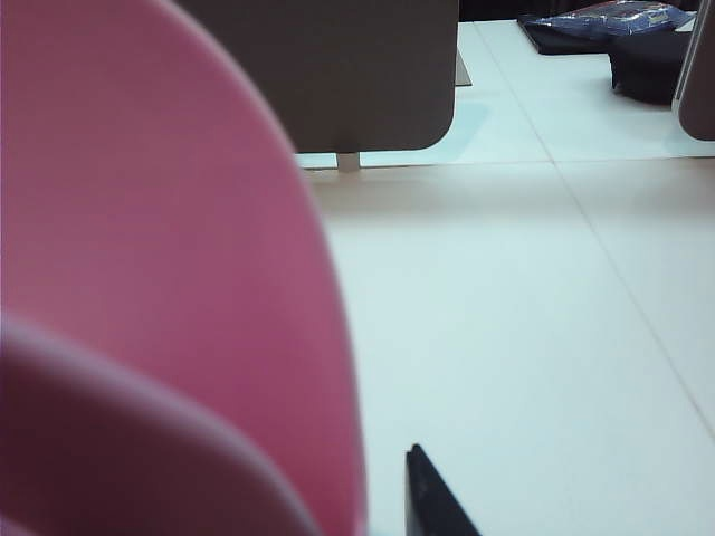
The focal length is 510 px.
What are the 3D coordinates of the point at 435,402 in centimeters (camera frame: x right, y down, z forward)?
(3.7, 7.2, 26.8)

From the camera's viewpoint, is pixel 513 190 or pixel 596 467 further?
pixel 513 190

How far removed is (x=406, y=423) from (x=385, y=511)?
0.05 metres

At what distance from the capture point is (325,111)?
46.6cm

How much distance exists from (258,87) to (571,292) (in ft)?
1.03

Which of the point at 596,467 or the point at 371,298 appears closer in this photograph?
the point at 596,467

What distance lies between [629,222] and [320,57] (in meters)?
0.29

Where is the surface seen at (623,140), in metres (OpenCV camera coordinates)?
(0.272, -0.132, 0.535)

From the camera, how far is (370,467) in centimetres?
23.9

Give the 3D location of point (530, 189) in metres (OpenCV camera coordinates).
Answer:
(0.149, -0.069, 0.457)

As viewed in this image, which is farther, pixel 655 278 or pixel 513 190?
pixel 513 190

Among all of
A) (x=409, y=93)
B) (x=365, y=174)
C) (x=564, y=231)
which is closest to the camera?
(x=564, y=231)

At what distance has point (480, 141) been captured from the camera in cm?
55.5

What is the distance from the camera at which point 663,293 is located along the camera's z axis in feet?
1.08

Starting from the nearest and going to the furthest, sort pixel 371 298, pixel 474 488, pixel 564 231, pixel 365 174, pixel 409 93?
pixel 474 488
pixel 371 298
pixel 564 231
pixel 409 93
pixel 365 174

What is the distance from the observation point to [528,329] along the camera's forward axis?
308mm

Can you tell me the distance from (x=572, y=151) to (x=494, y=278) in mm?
241

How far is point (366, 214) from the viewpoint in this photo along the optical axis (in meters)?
0.44

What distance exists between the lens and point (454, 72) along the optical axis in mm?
446

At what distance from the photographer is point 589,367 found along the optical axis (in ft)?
0.92

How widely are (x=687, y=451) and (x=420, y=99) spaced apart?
0.34 m

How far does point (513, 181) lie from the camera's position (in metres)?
0.47

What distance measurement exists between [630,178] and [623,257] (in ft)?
0.44
